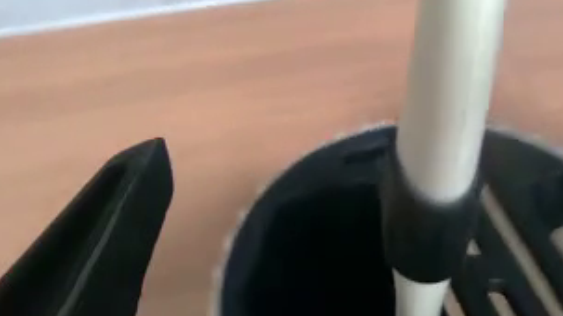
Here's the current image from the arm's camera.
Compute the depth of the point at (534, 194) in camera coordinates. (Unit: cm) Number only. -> 20.6
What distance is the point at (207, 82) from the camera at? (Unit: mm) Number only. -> 579
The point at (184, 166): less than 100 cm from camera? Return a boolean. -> true
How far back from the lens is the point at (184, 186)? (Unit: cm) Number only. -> 48.6
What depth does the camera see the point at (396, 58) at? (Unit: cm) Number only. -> 59.0
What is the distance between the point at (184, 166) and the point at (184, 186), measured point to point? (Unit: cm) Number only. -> 2.2
